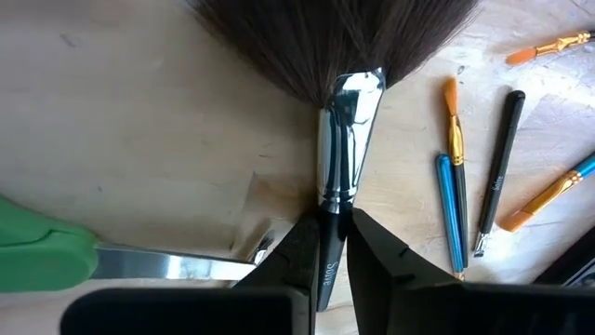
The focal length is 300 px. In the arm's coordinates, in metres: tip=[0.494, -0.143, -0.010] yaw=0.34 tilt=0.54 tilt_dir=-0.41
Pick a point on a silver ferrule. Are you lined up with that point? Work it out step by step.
Silver ferrule: at (348, 113)
Where the gripper would land: (324, 218)
Offset right in the image: about 0.002 m
Offset up in the image: about 0.046 m
Image right, in the arm's axes = (cos(yaw), sin(yaw)) = (cos(0.34), sin(0.34)) = (0.943, 0.333)
Image up, in the arm's axes = (-sin(yaw), cos(yaw)) = (-0.333, 0.943)
Move = offset right * image right + offset up * image up = 0.002 * (0.943, 0.333) + 0.046 * (-0.333, 0.943) = (-0.013, 0.044) m
New position = tip + move = (0.494, -0.143) + (-0.013, 0.044) = (0.481, -0.099) m
Distance to move = sqrt((-0.013)^2 + 0.044^2) = 0.046 m
Lined up (within 0.02 m)? 0.046 >= 0.02, so no
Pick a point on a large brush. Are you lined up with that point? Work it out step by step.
Large brush: at (333, 47)
Where the gripper would land: (324, 218)
Offset right in the image: about -0.001 m
Offset up in the image: about 0.062 m
Image right, in the arm's axes = (cos(yaw), sin(yaw)) = (cos(0.34), sin(0.34)) = (0.943, 0.333)
Image up, in the arm's axes = (-sin(yaw), cos(yaw)) = (-0.333, 0.943)
Move = offset right * image right + offset up * image up = -0.001 * (0.943, 0.333) + 0.062 * (-0.333, 0.943) = (-0.022, 0.058) m
New position = tip + move = (0.494, -0.143) + (-0.022, 0.058) = (0.472, -0.085) m
Distance to move = sqrt((-0.022)^2 + 0.058^2) = 0.062 m
Lined up (within 0.02 m)? 0.062 >= 0.02, so no
